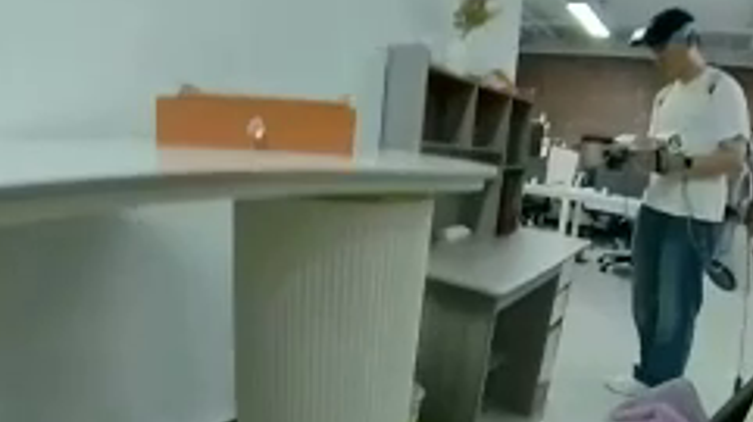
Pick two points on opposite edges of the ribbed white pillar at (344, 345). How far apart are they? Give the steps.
Physical span ≈ 24.9 cm
Endpoints: (235, 345), (413, 345)
Apparent span = 413 − 235 = 178 px
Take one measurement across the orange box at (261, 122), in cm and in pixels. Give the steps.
Physical span ≈ 23.5 cm
Endpoints: (156, 117), (353, 128)
Apparent span = √((353 − 156)² + (128 − 117)²) = 197 px
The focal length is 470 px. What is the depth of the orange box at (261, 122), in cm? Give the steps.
Depth = focal length × physical span ÷ apparent span = 470 × 23.5 ÷ 197 = 56.1 cm
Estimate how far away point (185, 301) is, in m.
0.93
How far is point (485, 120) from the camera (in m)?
1.74
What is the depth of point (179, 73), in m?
0.83
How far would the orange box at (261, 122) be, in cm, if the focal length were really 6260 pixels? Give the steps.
Depth = focal length × physical span ÷ apparent span = 6260 × 23.5 ÷ 197 = 746.8 cm
